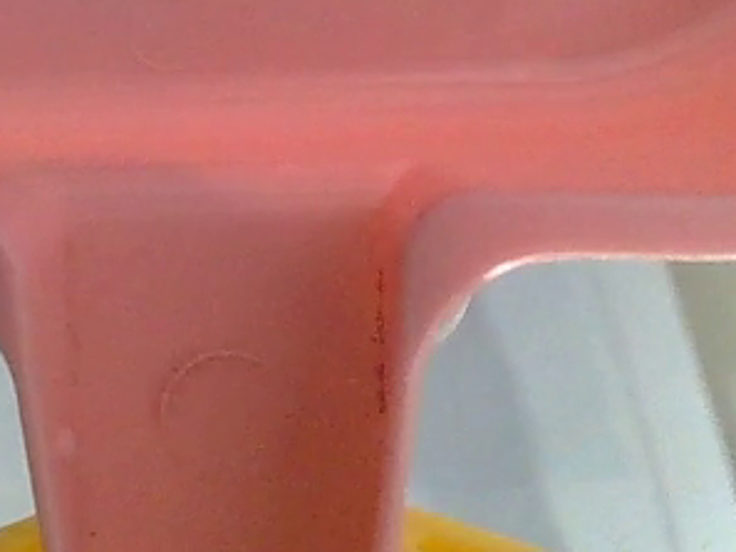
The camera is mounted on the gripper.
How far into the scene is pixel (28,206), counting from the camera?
~2.3 inches
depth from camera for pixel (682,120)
~3.1 inches
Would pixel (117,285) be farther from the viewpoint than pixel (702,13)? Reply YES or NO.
NO
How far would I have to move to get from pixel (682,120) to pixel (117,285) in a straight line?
~1.8 inches
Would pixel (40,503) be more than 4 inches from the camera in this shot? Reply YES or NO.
NO
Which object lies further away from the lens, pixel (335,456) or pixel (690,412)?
Pixel (690,412)
